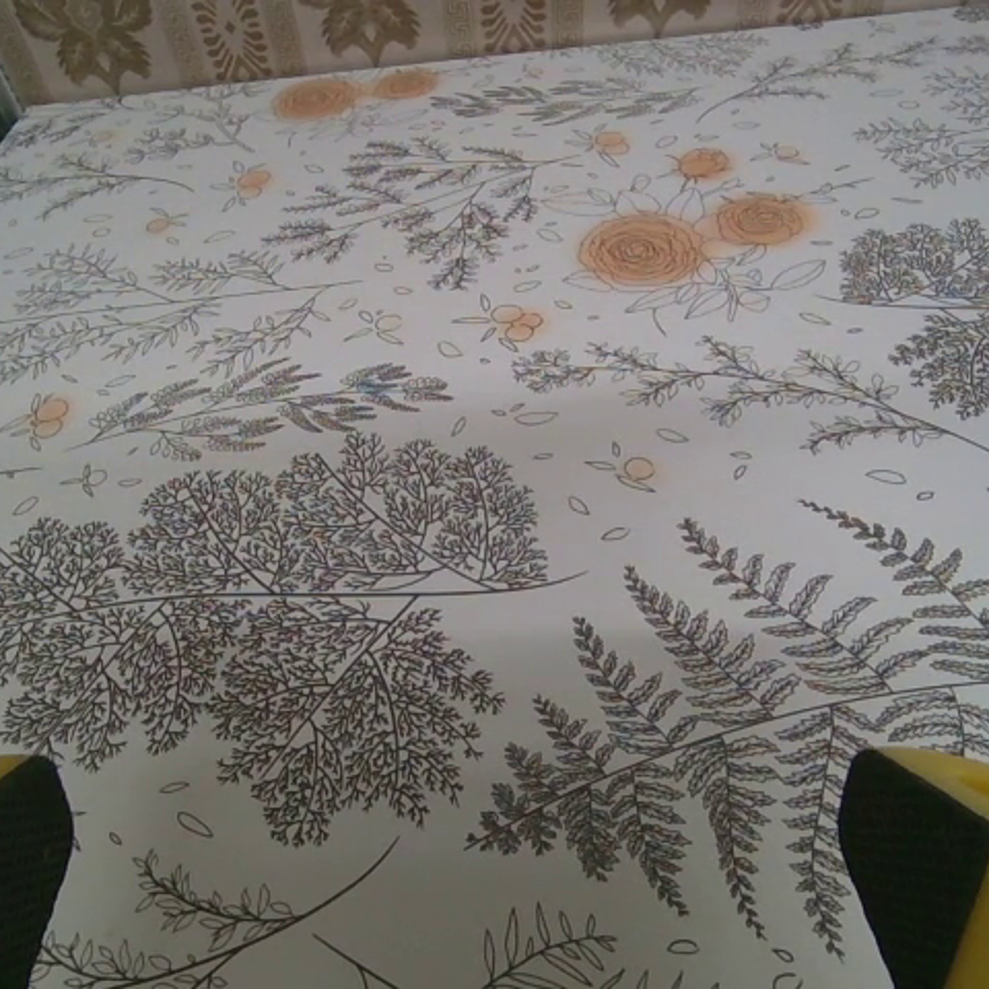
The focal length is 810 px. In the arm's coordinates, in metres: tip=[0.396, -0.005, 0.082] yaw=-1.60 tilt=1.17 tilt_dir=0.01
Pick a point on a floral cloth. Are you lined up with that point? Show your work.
Floral cloth: at (452, 483)
Going straight down, the gripper lands at: (492, 931)
Error right in the picture ≈ -0.005 m
Error up in the picture ≈ 0.106 m
Picture right, in the arm's axes = (cos(yaw), sin(yaw)) = (cos(-1.60), sin(-1.60)) = (-0.029, -1.000)
Picture up, in the arm's axes = (-sin(yaw), cos(yaw)) = (1.000, -0.029)
Move = error right × picture right + error up × picture up = -0.005 × (-0.029, -1.000) + 0.106 × (1.000, -0.029) = (0.106, 0.002) m
Goal = tip + move = (0.396, -0.005) + (0.106, 0.002) = (0.502, -0.003) m
Length of the move = √(0.106² + 0.002²) = 0.106 m
Lined up (within 0.02 m)? 0.106 ≥ 0.02, so no
